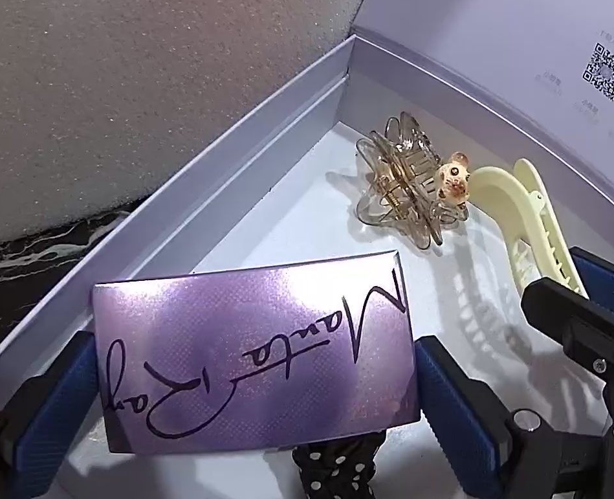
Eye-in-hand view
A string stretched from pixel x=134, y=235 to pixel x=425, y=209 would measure 11.8 cm.
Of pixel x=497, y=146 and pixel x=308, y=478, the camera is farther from pixel x=497, y=146.
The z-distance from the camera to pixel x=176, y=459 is 12.1 cm.
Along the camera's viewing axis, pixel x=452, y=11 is 14.2 cm out.
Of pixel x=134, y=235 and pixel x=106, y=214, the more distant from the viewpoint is pixel x=106, y=214.
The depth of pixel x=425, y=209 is 16.6 cm.
